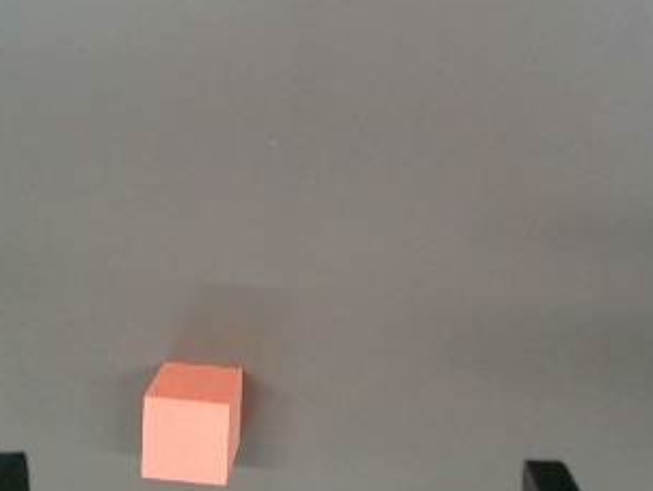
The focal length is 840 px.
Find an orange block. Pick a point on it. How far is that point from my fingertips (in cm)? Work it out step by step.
Where the fingertips would meet: pixel (283, 474), depth ~ 16.4 cm
Orange block: pixel (193, 420), depth ~ 57.7 cm
Forward = object depth - fingertip depth = 57.7 - 16.4 = 41.3 cm
Right of the fingertips ~ -8.9 cm
Down from the fingertips ~ 11.3 cm
Straight-line distance = sqrt(forward**2 + right**2 + down**2) = sqrt(41.3**2 + (-8.9)**2 + 11.3**2) = 43.7 cm
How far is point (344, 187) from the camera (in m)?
0.598
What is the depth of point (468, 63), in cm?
57.6
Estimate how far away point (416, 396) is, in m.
0.630
